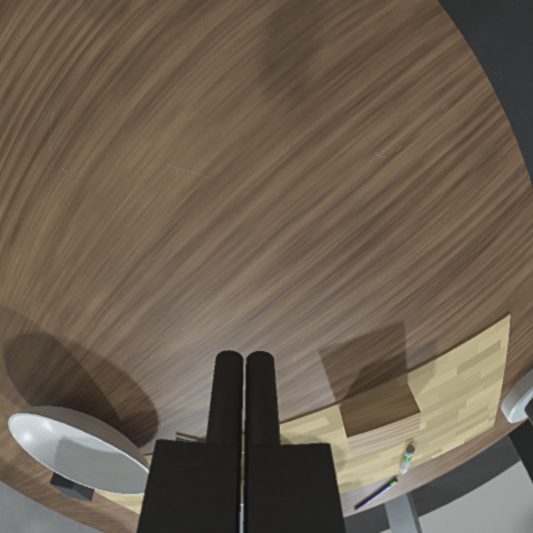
EE vertical move in image to aim at the bowl seen at (81,449):
down
point (412,63) distance from fingertips:
15.9 centimetres
TCP centering move for the pencil seen at (406,459):
right: 17.9 centimetres, down: 23.3 centimetres
closer to fingertips, the block seen at (381,420) vs the block seen at (71,488):
the block seen at (381,420)
fingertip distance (the pencil seen at (376,494)):
41.9 centimetres
end effector tip to point (91,180) distance:
12.0 centimetres
TCP centering move for point (140,454):
left: 9.3 centimetres, down: 16.2 centimetres
the bowl seen at (81,449) left/right of gripper:
left
